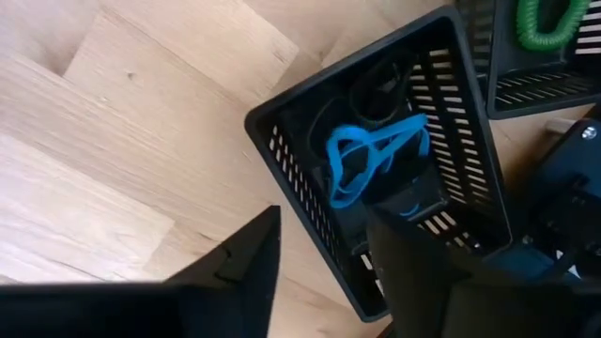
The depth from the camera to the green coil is 19.5 centimeters.
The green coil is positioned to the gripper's right.
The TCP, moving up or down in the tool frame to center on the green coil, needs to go 6.3 centimeters up.
